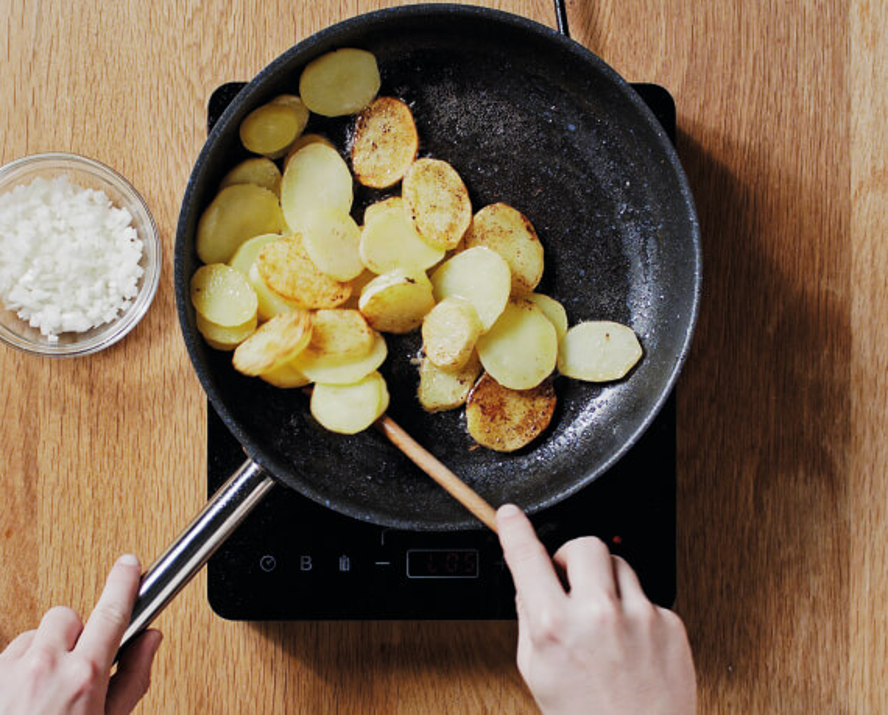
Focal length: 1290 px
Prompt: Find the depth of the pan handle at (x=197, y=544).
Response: 27.5 in

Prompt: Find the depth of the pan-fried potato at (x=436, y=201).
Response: 30.4 in

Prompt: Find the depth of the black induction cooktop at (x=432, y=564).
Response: 30.9 in

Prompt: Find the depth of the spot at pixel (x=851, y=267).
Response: 32.1 in

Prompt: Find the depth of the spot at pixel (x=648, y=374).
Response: 30.8 in

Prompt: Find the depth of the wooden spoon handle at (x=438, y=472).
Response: 29.1 in

